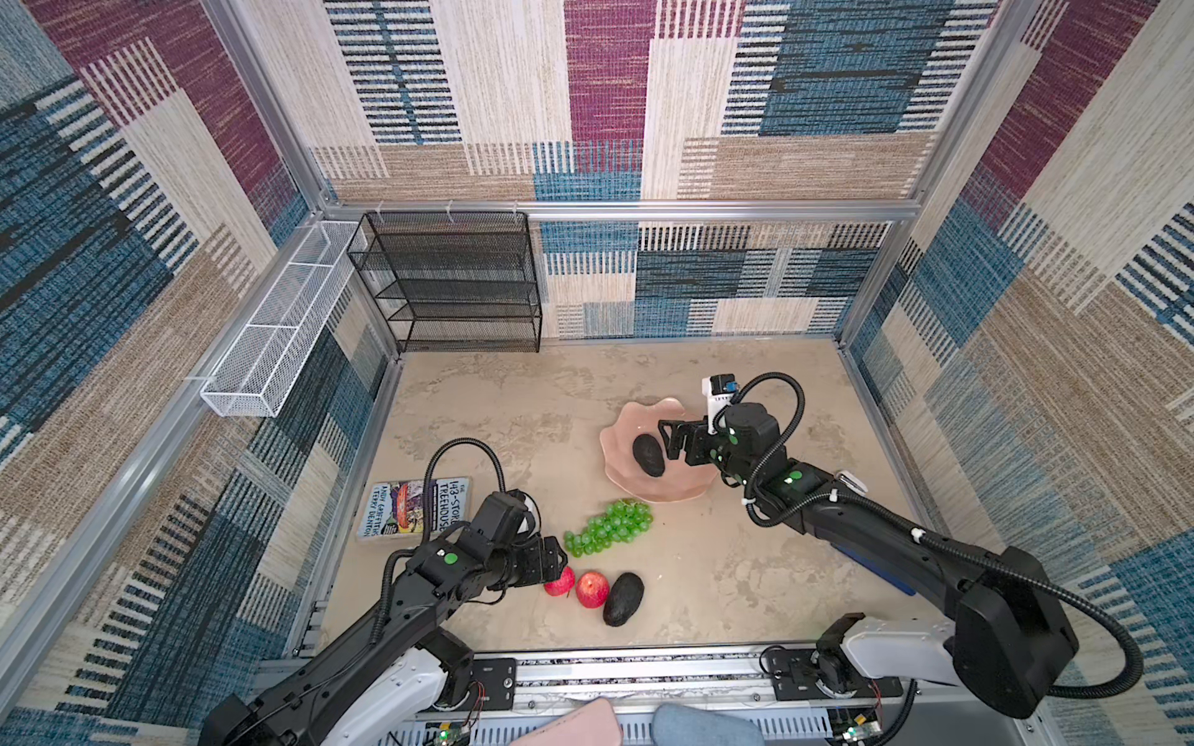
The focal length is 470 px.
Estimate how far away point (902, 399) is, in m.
1.052
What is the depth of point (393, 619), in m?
0.502
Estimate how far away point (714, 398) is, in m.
0.741
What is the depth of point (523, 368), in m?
1.182
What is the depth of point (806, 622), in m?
0.807
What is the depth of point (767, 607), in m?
0.822
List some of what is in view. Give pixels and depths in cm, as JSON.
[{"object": "green fake grape bunch", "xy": [621, 521], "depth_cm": 86.3}, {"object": "dark avocado in bowl", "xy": [647, 451], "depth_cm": 94.8}, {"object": "red fake apple", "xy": [592, 589], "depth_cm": 79.5}, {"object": "black mesh shelf rack", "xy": [440, 286], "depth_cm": 113.8}, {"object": "aluminium base rail", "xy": [796, 682], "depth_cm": 74.4}, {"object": "blue denim object front", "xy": [673, 719], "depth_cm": 69.4}]
